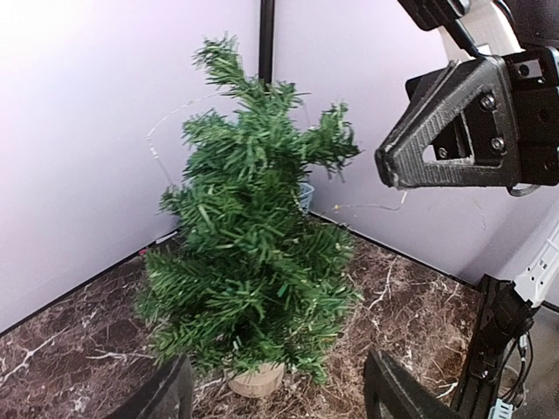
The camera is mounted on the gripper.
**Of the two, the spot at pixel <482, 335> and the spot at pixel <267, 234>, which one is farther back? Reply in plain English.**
The more distant is the spot at pixel <482, 335>.

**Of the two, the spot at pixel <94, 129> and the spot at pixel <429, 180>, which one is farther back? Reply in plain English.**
The more distant is the spot at pixel <94, 129>.

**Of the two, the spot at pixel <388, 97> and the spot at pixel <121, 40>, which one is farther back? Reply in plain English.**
The more distant is the spot at pixel <388, 97>.

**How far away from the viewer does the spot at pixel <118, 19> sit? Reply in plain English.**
The depth is 43.8 cm.

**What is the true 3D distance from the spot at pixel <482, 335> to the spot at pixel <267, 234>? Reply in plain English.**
About 53.1 cm, straight-line.

